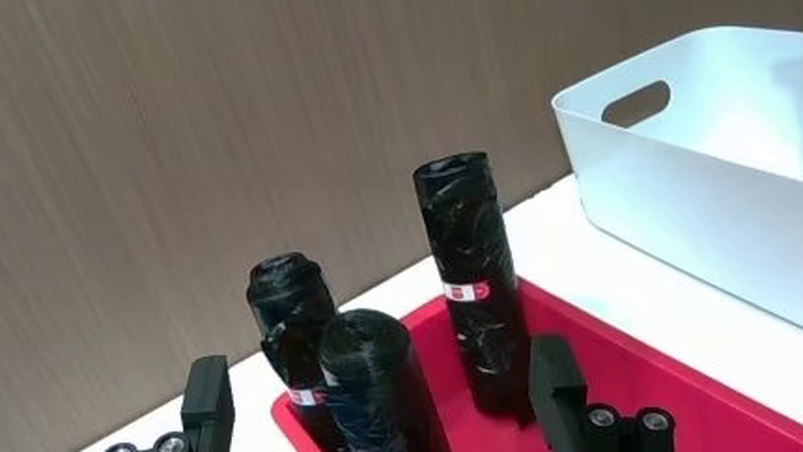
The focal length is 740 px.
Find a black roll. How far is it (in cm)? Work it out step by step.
Pixel: (381, 408)
Opposite edges: (345, 438), (433, 406)
Size in pixels = √((433 − 345)² + (438 − 406)²) = 94 px
Actual size ≈ 4.0 cm
Distance = focal length × actual size ÷ size in pixels = 740 × 4.0 ÷ 94 = 31.5 cm
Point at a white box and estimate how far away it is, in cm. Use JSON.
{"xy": [714, 185], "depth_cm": 46.2}
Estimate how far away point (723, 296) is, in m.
0.504
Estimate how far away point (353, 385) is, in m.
0.293
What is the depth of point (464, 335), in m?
0.442
